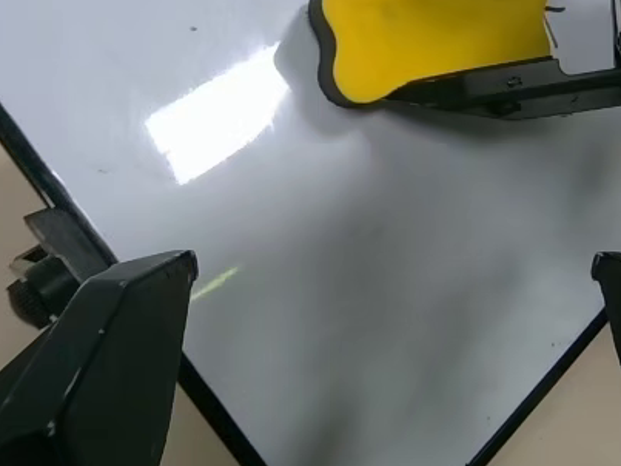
Point (56, 247) and the black underside @ (324, 47): how much farther off is the second one?
3.4 cm
Let me know the depth of point (299, 233).
15.3 cm
Tell me how far it is between point (299, 233) and the black underside @ (324, 47).
4.9 cm
What's the as-the-crow-flies distance from point (255, 190) to point (353, 199)?
2.7 cm
